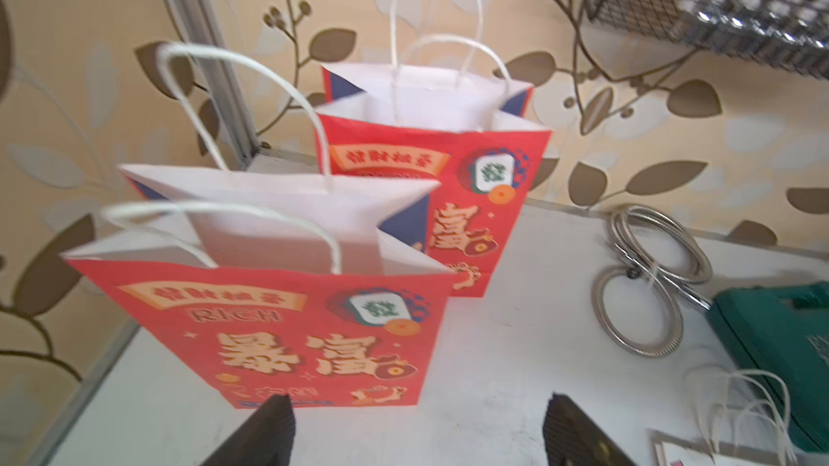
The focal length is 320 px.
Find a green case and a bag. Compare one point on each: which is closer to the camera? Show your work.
Green case: pixel (780, 345), depth ≈ 41.4 cm
Bag: pixel (292, 303), depth ≈ 20.4 cm
Depths: 20.4 < 41.4
Closer to the camera: bag
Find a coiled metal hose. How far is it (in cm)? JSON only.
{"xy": [671, 280], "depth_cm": 49.4}
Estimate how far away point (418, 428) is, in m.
0.370
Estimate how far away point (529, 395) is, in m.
0.401
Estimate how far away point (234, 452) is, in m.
0.070
